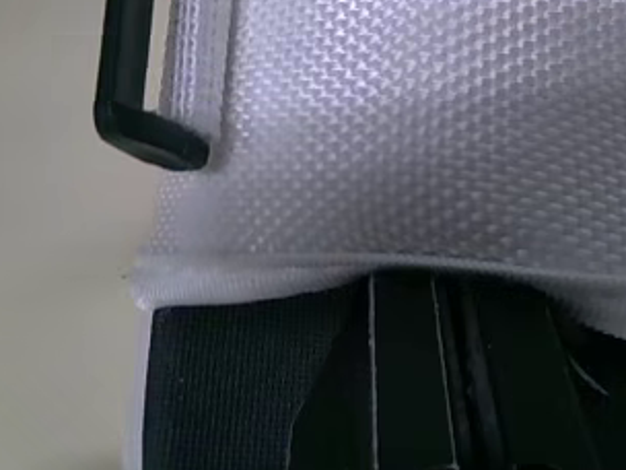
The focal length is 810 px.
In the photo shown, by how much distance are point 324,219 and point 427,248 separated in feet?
0.04

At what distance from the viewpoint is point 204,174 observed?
0.09 meters

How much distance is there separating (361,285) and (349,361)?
0.47 inches

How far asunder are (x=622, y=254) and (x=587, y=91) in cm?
1.7

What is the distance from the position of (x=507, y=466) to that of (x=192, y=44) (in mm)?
56

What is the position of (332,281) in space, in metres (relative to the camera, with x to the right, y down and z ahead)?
(0.002, 0.005, 0.086)

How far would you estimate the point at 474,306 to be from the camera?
0.252 feet

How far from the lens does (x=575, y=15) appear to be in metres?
0.08

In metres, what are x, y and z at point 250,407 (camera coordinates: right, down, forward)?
(-0.007, 0.020, 0.095)

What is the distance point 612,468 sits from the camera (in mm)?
61

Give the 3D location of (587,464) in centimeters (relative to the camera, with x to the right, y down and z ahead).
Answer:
(2.1, 1.8, 6.0)

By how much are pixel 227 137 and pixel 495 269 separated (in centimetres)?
3.2

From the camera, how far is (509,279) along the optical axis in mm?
80

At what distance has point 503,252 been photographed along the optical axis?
0.08 metres

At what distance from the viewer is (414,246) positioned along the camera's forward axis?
0.267 feet

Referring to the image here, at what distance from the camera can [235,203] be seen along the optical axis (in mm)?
88

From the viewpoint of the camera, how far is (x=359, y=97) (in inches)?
3.17
